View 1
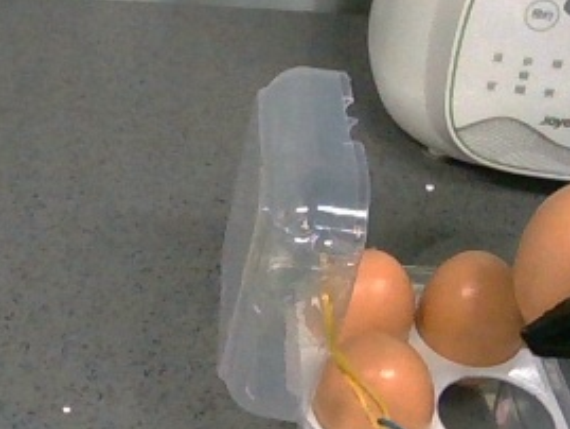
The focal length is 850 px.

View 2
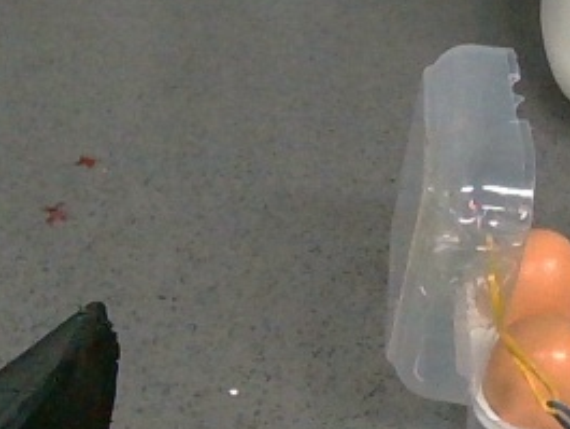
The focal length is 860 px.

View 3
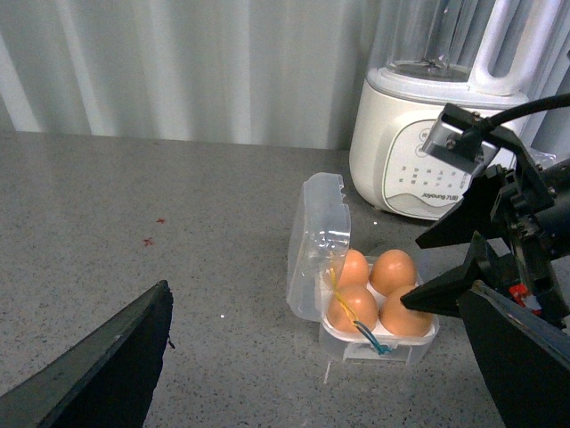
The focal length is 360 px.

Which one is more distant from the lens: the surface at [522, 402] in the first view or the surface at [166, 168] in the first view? surface at [166, 168] in the first view
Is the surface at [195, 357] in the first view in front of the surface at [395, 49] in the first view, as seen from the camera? Yep.
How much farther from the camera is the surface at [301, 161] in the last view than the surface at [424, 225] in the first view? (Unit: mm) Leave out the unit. 201
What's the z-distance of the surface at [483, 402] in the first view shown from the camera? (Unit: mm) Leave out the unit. 324
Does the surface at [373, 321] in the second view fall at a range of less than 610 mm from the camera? Yep.
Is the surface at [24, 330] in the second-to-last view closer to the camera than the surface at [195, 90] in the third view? Yep.
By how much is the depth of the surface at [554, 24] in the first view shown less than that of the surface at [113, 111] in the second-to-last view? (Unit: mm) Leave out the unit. 95
